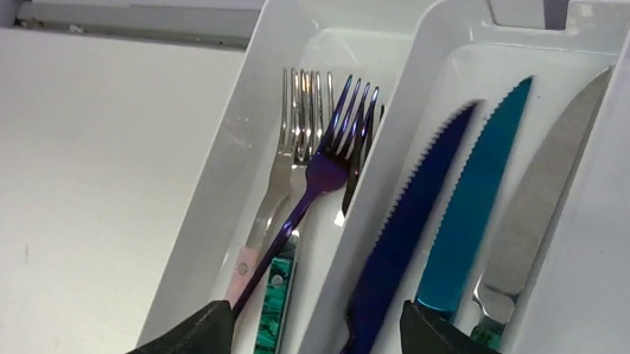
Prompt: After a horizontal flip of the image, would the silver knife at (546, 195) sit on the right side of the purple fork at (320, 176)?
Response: no

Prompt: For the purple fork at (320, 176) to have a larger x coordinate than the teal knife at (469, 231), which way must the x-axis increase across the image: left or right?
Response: left

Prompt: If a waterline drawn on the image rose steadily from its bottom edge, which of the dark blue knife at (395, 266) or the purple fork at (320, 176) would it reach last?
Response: the purple fork

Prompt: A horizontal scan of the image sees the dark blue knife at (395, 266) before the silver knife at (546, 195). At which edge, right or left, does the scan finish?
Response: right

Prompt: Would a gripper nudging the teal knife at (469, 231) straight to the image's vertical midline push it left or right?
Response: left

